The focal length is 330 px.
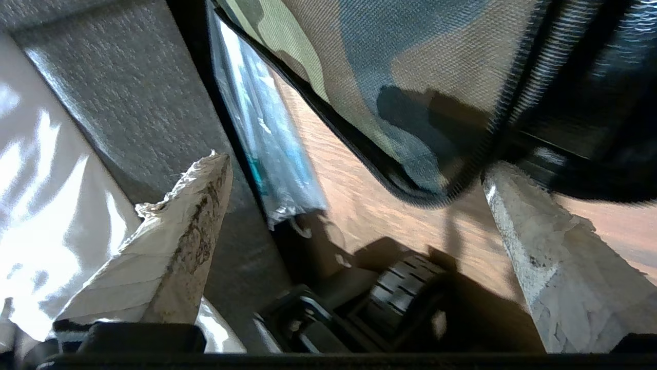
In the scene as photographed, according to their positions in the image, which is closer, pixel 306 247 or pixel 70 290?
pixel 70 290

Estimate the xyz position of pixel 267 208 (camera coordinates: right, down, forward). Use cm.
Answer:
(-13.8, 4.7, 74.6)

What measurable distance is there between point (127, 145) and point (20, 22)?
20.5 cm

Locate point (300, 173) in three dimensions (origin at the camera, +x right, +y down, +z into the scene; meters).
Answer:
(-0.059, -0.029, 0.670)

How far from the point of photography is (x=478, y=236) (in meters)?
0.402

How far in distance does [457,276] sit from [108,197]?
585 millimetres

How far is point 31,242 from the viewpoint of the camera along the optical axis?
52.6 centimetres

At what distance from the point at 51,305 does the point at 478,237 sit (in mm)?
701

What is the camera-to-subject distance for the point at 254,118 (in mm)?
656

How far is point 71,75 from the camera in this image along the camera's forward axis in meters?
0.497

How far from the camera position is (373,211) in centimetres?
57.0

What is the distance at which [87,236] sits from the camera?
56.5 cm

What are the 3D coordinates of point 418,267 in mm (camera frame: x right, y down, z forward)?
(123, 110, 456)

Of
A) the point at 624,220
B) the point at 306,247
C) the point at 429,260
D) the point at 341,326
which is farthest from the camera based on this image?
the point at 306,247

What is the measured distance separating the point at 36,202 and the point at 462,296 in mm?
667

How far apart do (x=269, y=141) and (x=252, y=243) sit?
0.259m

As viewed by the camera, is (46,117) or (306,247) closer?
(46,117)

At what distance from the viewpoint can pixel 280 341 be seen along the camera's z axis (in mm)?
404

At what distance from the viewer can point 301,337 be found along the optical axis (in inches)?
16.01

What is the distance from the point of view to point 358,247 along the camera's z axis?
0.693m

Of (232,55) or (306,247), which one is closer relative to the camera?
(232,55)

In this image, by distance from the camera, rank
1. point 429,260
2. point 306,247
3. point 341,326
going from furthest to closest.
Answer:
1. point 306,247
2. point 429,260
3. point 341,326

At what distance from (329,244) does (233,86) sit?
42.4cm
